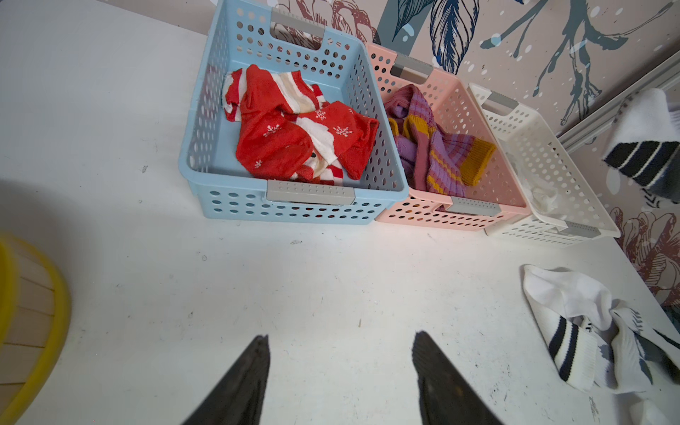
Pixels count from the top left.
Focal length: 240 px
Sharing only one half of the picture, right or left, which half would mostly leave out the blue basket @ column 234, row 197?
right
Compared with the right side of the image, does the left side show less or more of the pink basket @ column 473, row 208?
less
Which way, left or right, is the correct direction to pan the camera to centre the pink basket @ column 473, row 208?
right
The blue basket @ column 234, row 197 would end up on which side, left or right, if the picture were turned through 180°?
right
